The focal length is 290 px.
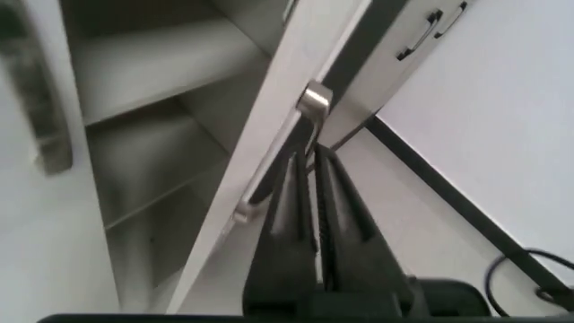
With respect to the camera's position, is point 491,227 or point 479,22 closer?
point 479,22

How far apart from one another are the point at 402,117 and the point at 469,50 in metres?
0.312

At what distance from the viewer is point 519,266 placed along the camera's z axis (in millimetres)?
1012

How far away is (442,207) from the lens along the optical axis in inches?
46.13

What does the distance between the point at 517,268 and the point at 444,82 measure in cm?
71.2

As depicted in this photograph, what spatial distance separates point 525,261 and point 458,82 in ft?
2.189

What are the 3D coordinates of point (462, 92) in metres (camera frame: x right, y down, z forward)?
(0.600, -0.240, 0.969)

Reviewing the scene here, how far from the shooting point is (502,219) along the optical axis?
1.050 metres

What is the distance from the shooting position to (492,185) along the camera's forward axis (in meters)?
1.052

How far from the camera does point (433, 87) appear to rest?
3.328ft

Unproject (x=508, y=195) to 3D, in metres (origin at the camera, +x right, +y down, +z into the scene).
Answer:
(0.807, 0.111, 1.031)

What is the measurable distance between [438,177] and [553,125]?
0.392 m

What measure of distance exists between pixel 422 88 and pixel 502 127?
28.6 cm

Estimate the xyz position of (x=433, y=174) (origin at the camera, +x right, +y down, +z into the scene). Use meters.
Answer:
(0.599, 0.041, 1.159)

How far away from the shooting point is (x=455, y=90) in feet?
3.215

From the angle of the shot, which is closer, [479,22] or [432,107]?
[479,22]

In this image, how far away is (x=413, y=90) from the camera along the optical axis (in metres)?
1.058

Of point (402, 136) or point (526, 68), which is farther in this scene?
point (402, 136)

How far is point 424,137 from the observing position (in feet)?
3.665

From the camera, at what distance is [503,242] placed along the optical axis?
1033 mm

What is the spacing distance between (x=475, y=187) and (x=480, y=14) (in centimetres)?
59.8
